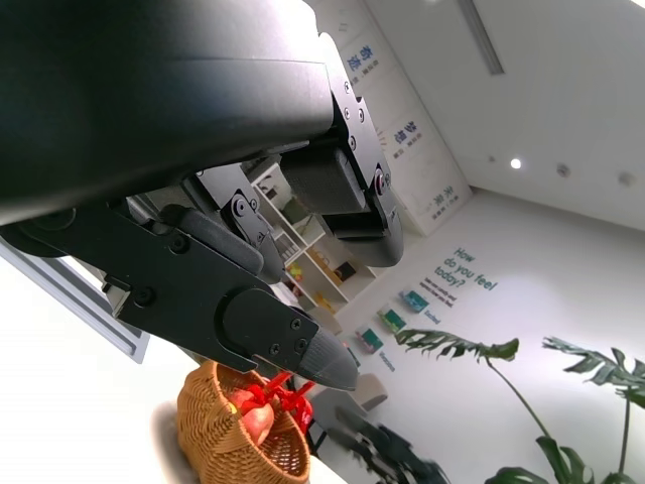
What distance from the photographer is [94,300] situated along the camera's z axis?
53.9cm

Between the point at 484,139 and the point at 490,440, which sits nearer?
the point at 490,440

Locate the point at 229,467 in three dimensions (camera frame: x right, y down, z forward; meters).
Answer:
(-0.100, 0.228, 0.401)

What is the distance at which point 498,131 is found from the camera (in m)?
3.20

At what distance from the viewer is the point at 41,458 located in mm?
309

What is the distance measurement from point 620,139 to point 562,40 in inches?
26.99

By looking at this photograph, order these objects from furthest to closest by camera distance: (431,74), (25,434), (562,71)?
(431,74), (562,71), (25,434)

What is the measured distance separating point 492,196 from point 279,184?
2.14 m

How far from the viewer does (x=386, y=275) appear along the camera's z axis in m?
4.14

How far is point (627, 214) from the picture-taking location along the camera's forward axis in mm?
2741

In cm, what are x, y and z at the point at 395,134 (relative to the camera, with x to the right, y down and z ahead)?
(64.7, -103.1, 382.7)

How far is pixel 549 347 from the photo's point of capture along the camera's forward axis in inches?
75.00

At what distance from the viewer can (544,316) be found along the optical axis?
2765 millimetres

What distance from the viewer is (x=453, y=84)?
10.546 ft

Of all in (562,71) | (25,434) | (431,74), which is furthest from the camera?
(431,74)

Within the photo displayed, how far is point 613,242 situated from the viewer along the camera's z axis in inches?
111.96

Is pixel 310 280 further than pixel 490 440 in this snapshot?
Yes

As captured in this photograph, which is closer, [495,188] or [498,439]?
[498,439]

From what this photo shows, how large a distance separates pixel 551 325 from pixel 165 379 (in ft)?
9.15

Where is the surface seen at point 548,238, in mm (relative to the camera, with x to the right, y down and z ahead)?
(1791, -29, 3221)

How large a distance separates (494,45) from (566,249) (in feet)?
5.24

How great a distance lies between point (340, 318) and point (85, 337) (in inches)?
146.14

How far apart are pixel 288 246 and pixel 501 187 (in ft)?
7.00
